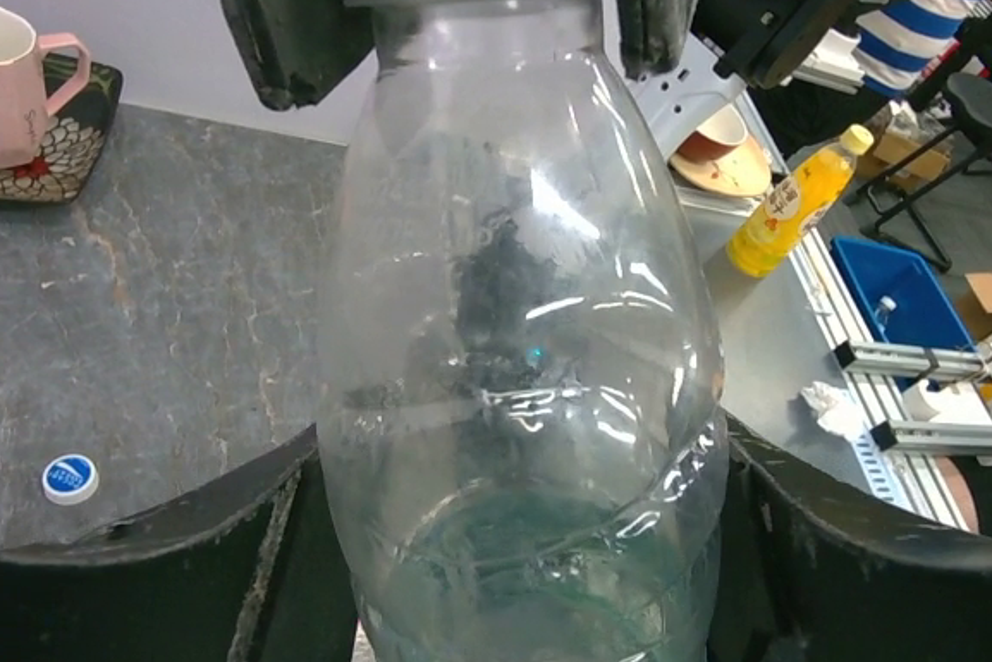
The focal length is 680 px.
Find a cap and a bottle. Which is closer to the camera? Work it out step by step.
Cap: pixel (69, 478), depth ≈ 44.1 cm
Bottle: pixel (803, 198), depth ≈ 77.8 cm
Comparison: 44.1 < 77.8
Closer: cap
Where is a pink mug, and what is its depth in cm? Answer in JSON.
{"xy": [16, 109], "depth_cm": 51.8}
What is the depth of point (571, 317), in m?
0.072
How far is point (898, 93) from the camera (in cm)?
143.3
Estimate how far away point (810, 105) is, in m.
1.440
